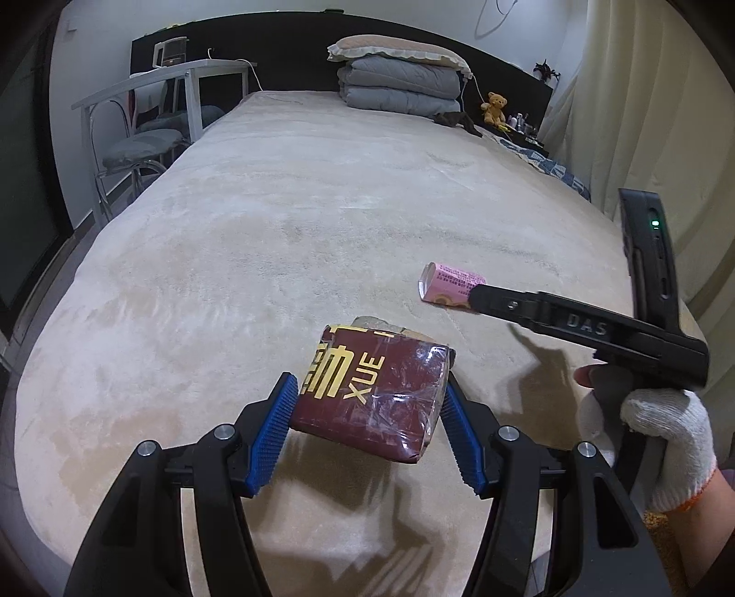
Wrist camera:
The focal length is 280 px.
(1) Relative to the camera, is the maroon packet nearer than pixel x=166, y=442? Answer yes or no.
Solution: yes
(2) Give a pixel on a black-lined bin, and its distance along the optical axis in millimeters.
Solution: The camera can't see the black-lined bin from here.
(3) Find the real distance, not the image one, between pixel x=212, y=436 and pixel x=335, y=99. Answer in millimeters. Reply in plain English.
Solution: The distance separating pixel x=212, y=436 and pixel x=335, y=99 is roughly 1568 millimetres.
